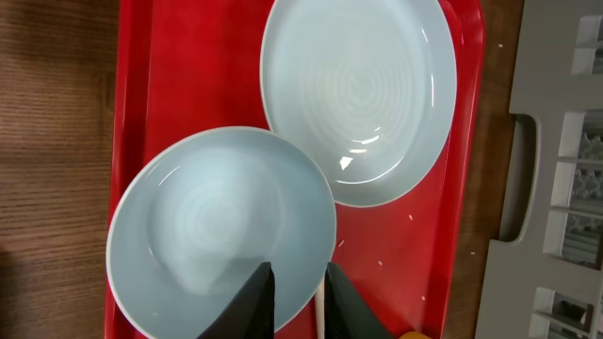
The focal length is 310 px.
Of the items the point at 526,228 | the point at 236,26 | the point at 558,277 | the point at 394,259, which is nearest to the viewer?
the point at 236,26

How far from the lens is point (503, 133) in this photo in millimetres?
360

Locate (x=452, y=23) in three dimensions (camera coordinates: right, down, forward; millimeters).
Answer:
(143, -140, 288)

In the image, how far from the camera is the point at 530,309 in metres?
0.33

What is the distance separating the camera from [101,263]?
0.565 ft

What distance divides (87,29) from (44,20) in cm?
1.7

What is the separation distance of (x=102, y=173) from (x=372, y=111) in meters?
0.19

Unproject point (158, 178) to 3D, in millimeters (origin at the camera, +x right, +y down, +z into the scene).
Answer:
(-80, 5, 170)

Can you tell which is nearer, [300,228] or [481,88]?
[300,228]

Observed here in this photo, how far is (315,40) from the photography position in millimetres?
215

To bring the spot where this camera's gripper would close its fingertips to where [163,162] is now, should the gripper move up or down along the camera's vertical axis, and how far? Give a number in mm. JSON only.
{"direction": "up", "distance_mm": 37}

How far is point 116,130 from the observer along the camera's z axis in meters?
0.15

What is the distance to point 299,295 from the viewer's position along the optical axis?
0.18 meters

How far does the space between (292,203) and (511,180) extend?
30.6cm

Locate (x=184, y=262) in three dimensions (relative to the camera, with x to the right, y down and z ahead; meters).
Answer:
(-0.073, 0.057, 0.189)

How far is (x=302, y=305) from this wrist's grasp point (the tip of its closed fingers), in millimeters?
95

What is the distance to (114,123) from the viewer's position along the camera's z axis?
15.3 centimetres

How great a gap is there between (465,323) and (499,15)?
357 millimetres

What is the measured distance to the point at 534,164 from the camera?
0.34m

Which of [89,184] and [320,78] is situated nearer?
[89,184]

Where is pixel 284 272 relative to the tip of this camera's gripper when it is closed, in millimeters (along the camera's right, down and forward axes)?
(-11, 33, 105)

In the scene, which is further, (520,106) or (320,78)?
(520,106)

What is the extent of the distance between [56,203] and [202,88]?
0.10m

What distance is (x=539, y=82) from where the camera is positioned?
1.097 feet

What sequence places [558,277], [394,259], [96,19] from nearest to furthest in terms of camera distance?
[96,19], [394,259], [558,277]

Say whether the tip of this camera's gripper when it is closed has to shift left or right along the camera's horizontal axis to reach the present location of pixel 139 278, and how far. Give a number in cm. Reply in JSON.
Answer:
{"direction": "left", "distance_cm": 8.3}

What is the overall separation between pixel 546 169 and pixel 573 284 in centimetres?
11.7
